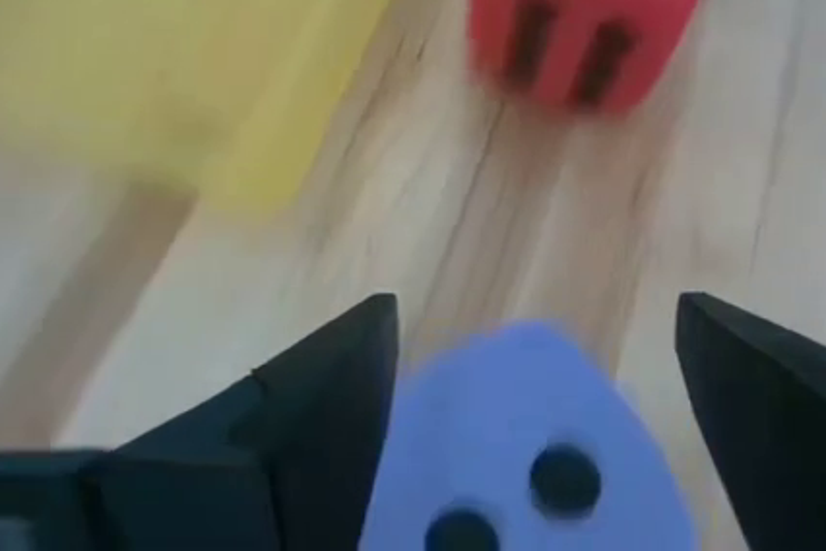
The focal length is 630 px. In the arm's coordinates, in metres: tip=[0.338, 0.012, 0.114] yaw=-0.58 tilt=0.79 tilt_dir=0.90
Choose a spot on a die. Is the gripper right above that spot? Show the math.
Die: at (524, 454)
Spot straight below the gripper: (513, 369)
Gap right in the image ≈ 0.002 m
Gap up in the image ≈ -0.020 m
Image right, in the arm's axes = (cos(yaw), sin(yaw)) = (cos(-0.58), sin(-0.58)) = (0.836, -0.548)
Image up, in the arm's axes = (-sin(yaw), cos(yaw)) = (0.548, 0.836)
Move = gap right · image right + gap up · image up = 0.002 · (0.836, -0.548) + (-0.020) · (0.548, 0.836) = (-0.009, -0.018) m
New position = tip + move = (0.338, 0.012) + (-0.009, -0.018) = (0.329, -0.006) m
Distance to move = √((-0.009)² + (-0.018)²) = 0.02012 m
Lined up (within 0.02 m)? 0.02012 ≥ 0.02, so no
